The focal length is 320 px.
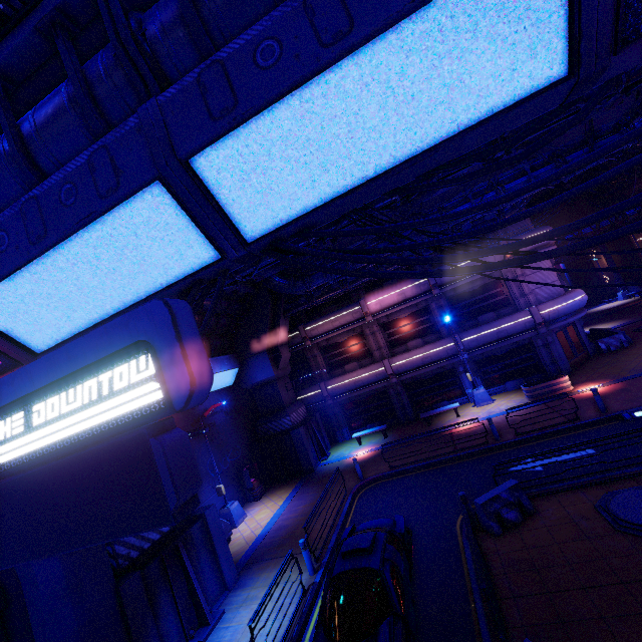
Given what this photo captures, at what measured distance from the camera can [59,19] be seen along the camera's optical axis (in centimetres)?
463

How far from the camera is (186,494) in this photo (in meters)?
2.47

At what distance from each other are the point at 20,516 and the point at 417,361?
70.2 ft

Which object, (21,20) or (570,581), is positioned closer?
(21,20)

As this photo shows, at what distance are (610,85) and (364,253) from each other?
13.5 feet

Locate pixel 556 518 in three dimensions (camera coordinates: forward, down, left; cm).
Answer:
(886, 544, -649)

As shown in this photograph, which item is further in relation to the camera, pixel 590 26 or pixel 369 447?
pixel 369 447

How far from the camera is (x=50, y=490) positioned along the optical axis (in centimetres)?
279

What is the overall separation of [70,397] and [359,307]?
21.1 metres

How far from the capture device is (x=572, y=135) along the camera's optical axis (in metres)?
17.1

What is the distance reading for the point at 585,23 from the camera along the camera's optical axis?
3422mm

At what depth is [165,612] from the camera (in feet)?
29.8

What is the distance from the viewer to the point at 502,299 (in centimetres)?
2173

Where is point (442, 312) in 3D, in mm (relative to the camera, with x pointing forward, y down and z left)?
(22516, -598, -8549)

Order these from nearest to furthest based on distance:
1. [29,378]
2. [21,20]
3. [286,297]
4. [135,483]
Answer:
[135,483] < [29,378] < [21,20] < [286,297]

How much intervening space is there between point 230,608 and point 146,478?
11235 millimetres

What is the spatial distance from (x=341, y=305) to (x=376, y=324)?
122 inches

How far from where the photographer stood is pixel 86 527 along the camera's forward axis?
267 cm

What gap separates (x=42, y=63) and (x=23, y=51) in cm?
26

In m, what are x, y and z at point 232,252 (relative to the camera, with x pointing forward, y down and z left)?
(5.00, -1.07, 1.38)

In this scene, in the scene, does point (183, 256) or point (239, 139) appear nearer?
point (239, 139)

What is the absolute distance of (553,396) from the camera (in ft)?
46.2

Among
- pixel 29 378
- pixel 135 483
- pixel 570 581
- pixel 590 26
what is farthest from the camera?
pixel 570 581
